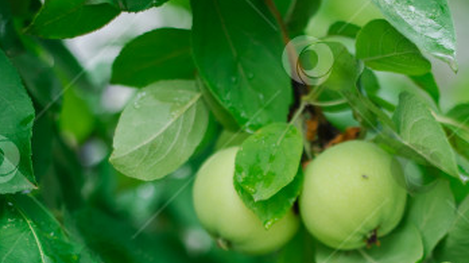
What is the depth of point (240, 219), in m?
0.981
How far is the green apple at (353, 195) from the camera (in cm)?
96.5
